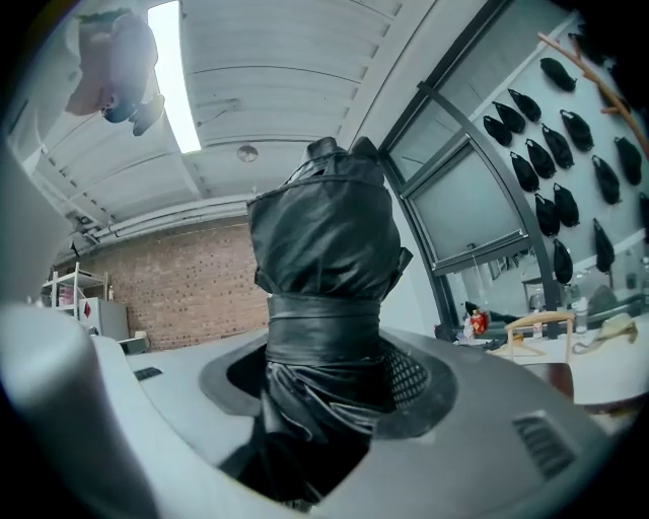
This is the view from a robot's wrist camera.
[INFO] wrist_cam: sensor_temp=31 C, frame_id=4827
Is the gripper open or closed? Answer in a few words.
Can't tell from this view

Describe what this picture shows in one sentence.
A fisheye view of a room shows a shiny black wrapped bundle with a wide band around it in the middle, a brick wall behind it, and many dark, rounded objects on the pale wall at the right.

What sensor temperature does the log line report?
The log line reports a sensor temperature of 31 C.

What's the z-distance of the surface at [318, 192] from the camera?
approximately 0.073 meters

Find the depth of the surface at [334, 348].
approximately 0.071 meters

Camera-to-spot at [321, 238] range?
approximately 0.073 meters

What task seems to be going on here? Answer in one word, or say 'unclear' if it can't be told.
Unclear

Give me the depth of the surface at [309, 368].
approximately 0.067 meters

